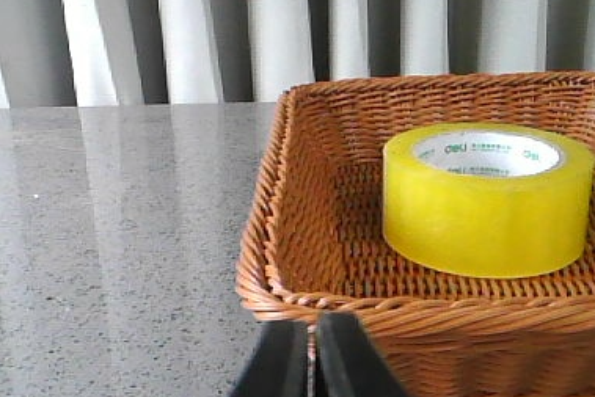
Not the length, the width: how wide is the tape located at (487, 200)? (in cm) 10.7 cm
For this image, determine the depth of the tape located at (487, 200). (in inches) 14.8 in
